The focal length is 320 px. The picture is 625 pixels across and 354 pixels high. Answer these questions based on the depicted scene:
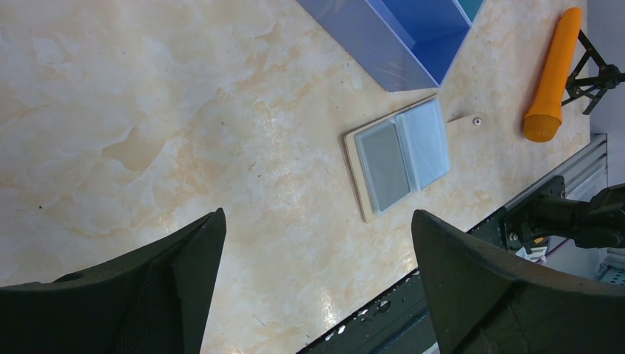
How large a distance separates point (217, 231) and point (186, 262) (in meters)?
0.032

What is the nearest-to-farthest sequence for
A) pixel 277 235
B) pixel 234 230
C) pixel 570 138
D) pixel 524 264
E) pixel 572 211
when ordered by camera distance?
pixel 524 264, pixel 234 230, pixel 277 235, pixel 572 211, pixel 570 138

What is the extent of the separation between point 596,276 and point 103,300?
0.981m

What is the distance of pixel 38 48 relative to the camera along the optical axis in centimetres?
20.2

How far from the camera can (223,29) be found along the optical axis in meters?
0.259

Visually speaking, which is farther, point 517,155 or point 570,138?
point 570,138

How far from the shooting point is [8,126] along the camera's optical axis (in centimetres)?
19.9

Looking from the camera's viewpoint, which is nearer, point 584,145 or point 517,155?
point 517,155

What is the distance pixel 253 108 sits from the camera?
0.917ft

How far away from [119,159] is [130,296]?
191 millimetres

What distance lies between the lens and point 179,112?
249mm

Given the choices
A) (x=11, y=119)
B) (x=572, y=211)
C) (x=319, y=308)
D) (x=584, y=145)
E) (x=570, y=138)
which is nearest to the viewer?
(x=11, y=119)

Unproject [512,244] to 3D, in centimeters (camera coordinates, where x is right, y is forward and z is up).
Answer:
(31.7, 51.4, -11.0)

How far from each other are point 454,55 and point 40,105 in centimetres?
33.1

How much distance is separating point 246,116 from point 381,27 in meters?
0.135

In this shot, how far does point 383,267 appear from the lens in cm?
38.2

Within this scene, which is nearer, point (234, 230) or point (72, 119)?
point (72, 119)

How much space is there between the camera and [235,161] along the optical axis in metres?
0.276

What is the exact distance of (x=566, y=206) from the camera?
0.490 metres

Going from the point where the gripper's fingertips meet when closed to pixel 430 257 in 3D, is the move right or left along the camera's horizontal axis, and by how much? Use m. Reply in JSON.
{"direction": "right", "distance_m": 0.044}

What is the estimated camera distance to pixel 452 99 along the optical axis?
1.357 ft

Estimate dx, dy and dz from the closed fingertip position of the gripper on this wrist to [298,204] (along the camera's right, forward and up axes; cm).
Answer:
(-1.8, 16.3, -0.8)

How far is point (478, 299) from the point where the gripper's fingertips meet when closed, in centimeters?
7.8

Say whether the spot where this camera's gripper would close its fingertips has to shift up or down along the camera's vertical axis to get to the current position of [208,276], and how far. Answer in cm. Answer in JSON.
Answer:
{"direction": "down", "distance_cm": 2.0}

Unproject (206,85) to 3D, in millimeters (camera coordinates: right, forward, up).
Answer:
(-90, 257, 74)

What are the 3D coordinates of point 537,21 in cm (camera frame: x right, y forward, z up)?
(35.1, 50.2, 24.8)

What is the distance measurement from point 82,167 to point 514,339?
0.260 meters
